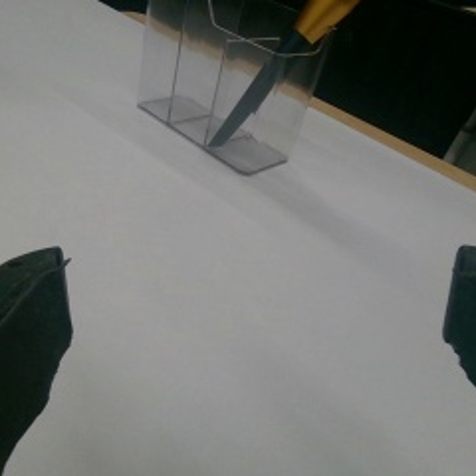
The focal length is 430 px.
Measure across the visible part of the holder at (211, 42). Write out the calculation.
Real size ~ 13.2 cm
Opposite edges: (144, 50), (306, 104)
Size in pixels = sqrt((306 - 144)**2 + (104 - 50)**2) = 171 px
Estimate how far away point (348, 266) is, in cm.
25.5
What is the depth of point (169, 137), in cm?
33.3
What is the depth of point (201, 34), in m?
0.291
